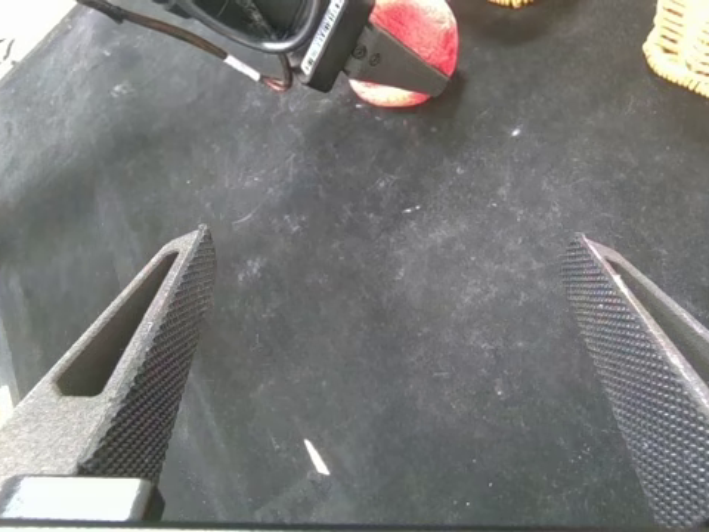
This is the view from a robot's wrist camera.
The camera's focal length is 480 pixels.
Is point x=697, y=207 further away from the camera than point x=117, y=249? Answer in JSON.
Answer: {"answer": false}
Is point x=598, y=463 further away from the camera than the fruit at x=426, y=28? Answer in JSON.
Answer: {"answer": false}
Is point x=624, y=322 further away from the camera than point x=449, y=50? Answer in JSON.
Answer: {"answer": false}
